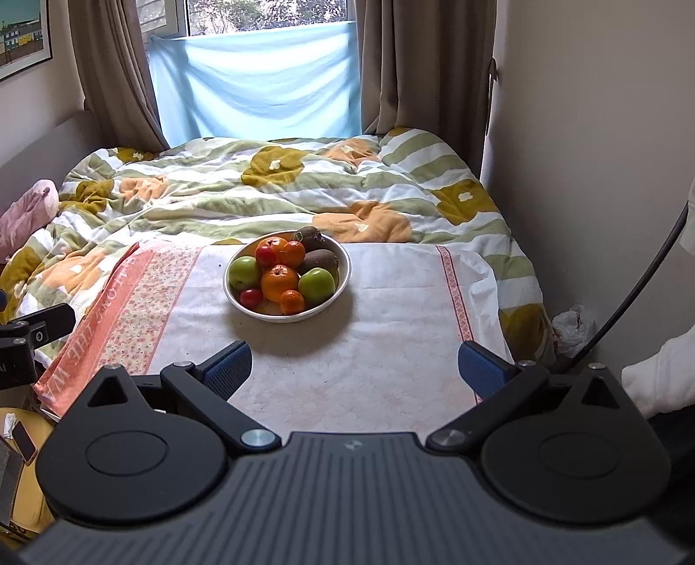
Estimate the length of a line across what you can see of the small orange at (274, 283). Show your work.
Real span ≈ 5.6 cm
Endpoints: (262, 292), (294, 271)
Apparent span = √((294 - 262)² + (292 - 271)²) = 38 px
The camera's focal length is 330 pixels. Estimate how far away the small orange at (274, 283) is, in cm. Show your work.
Distance = focal length · real span / apparent span = 330 · 5.6 / 38 = 48.6 cm
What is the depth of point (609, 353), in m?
0.62
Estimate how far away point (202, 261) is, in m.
0.56
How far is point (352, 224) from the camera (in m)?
0.92
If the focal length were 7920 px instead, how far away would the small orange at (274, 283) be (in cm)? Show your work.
Distance = focal length · real span / apparent span = 7920 · 5.6 / 38 = 1167.2 cm
